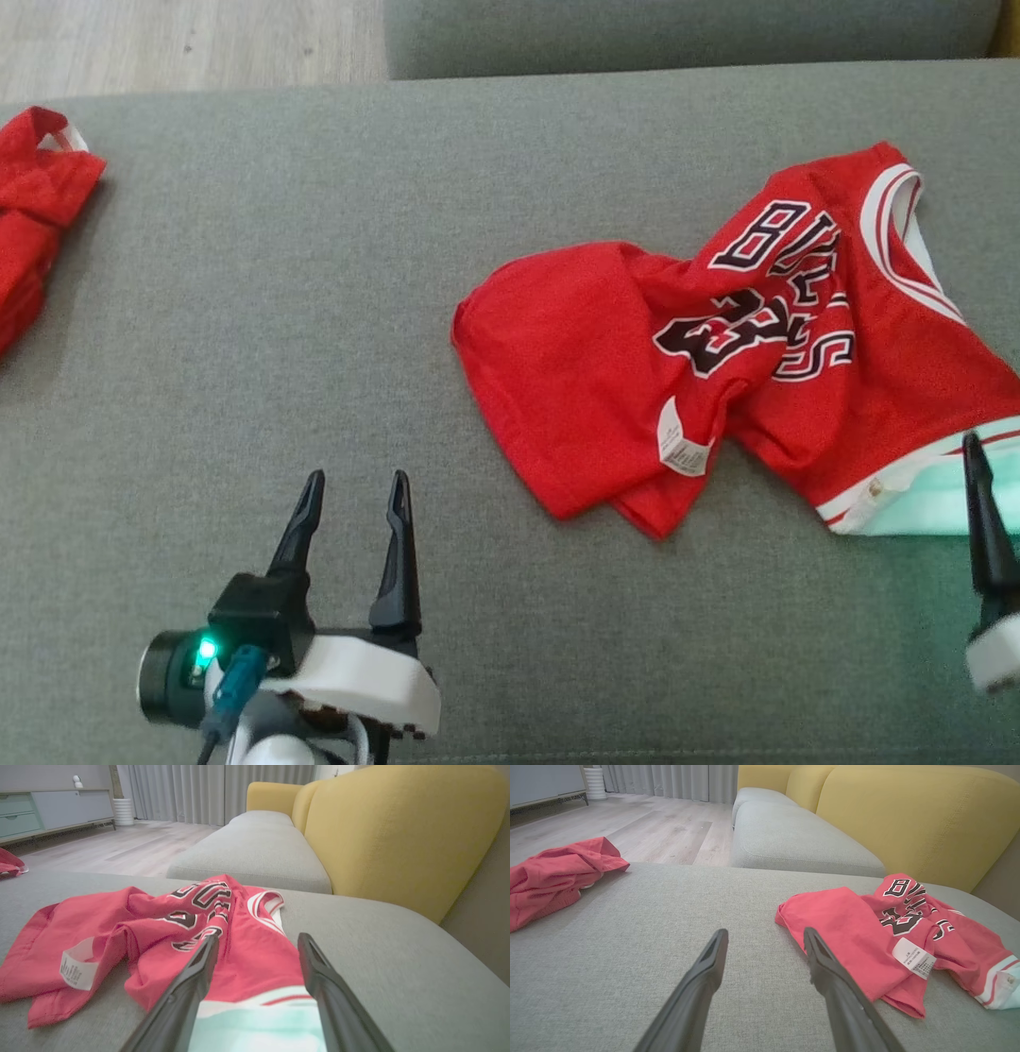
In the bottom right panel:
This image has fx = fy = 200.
Q: Quick one: depth of the surface at <695, 891> (mm)? Leave out the unit.
A: 326
Q: Give me the range from the camera to the garment @ <853, 940>. Answer in mm. Leave out the unit.
A: 244
Q: If you measured from the camera, would the surface at <803, 1020> or the surface at <861, 893> be closer?
A: surface at <803, 1020>
Q: What's the depth of the surface at <654, 784> in this frame (mm)? Leave out the unit.
A: 3107
Q: the depth at the surface at <913, 972> (mm)? Leave out the unit.
A: 212
